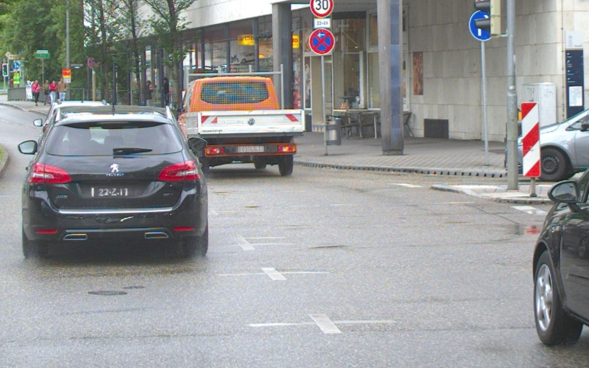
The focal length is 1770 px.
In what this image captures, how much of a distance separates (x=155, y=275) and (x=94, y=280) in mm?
665

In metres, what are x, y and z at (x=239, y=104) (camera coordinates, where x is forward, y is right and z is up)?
(34.62, -1.08, 1.54)

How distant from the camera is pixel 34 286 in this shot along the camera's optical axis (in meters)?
15.1

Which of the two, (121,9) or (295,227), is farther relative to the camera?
(121,9)

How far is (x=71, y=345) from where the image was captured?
1150cm

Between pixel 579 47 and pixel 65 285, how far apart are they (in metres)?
24.1

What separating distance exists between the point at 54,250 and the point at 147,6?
5617cm

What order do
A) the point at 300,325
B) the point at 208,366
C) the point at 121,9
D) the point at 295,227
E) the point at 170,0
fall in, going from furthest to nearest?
the point at 121,9
the point at 170,0
the point at 295,227
the point at 300,325
the point at 208,366

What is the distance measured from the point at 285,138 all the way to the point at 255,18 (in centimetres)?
2541

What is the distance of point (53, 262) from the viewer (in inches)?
630

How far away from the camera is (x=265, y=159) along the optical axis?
112 feet

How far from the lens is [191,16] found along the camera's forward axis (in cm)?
6447

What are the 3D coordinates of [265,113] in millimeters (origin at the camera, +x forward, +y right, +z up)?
(32503, -539, 1281)

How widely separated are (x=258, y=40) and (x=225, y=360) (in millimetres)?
55619

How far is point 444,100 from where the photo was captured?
158 feet

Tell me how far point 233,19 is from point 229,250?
4514 centimetres

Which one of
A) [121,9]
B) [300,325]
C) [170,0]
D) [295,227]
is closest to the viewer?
[300,325]

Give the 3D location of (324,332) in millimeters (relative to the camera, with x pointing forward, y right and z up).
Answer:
(11987, 204, -989)

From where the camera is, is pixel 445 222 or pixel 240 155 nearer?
pixel 445 222

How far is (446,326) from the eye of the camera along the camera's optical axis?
40.2 ft

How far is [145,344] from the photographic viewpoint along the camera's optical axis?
37.5ft

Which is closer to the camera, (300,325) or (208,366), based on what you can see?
(208,366)

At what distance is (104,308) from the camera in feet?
43.8
